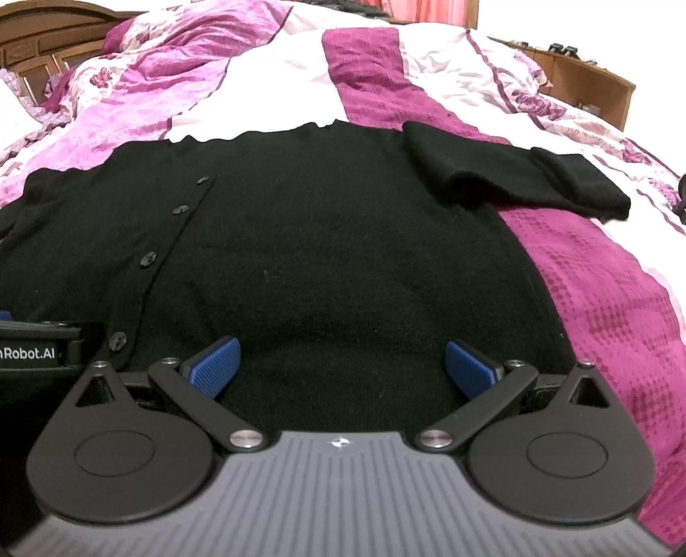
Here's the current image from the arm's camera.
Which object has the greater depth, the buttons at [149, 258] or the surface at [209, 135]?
The surface at [209, 135]

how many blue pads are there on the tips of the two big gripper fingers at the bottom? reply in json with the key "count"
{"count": 2}

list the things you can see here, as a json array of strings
["black garment with buttons", "pink and white bedding", "bed", "wooden headboard", "wooden furniture", "pink curtain", "gripper"]

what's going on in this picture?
a gripper with blue-padded fingers is held in front of a black buttoned garment spread out on a bed with pink and white bedding.

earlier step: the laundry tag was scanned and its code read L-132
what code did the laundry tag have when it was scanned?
the laundry tag's code was L-132.

